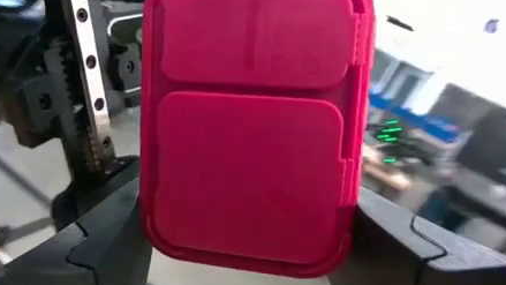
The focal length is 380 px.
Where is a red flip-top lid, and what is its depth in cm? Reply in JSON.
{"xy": [258, 25], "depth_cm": 7.6}
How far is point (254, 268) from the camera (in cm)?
8.1
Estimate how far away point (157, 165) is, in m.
0.08
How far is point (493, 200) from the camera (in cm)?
262.9
